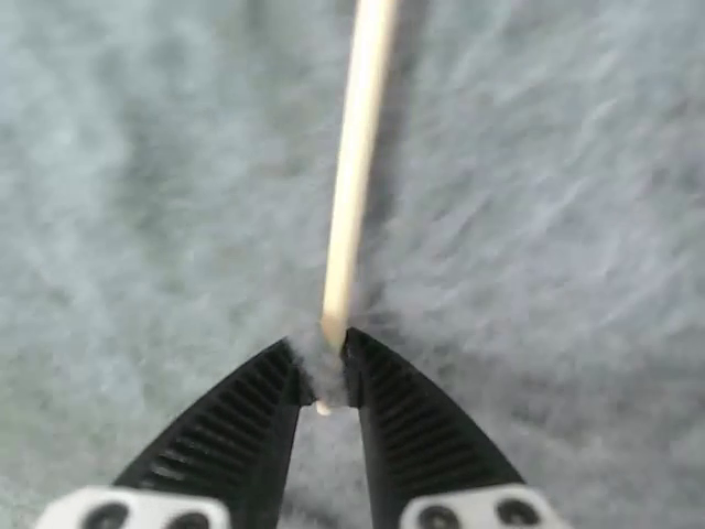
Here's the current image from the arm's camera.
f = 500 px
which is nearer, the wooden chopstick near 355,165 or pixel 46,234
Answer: the wooden chopstick near 355,165
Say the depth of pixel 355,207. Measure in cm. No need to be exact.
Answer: about 10 centimeters
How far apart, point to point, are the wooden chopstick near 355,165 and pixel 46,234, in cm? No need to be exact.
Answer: about 9 centimeters
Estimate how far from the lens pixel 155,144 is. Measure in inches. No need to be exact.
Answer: about 5 inches
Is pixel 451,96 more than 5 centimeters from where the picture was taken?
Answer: yes
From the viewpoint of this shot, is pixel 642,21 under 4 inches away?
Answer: yes
